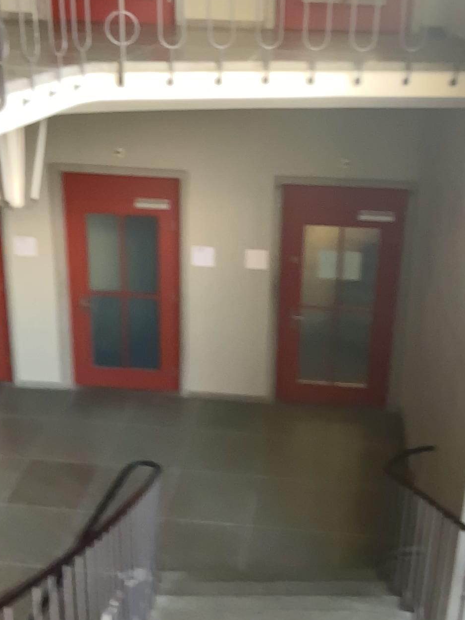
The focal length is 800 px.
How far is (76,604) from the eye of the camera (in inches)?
118

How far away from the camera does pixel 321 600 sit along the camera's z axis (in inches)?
195

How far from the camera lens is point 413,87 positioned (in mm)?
4673

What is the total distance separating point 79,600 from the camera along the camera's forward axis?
3.05 m

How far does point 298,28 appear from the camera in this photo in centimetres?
453

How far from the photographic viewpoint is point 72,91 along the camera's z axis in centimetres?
414

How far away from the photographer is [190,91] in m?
4.51

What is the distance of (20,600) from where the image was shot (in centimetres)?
243
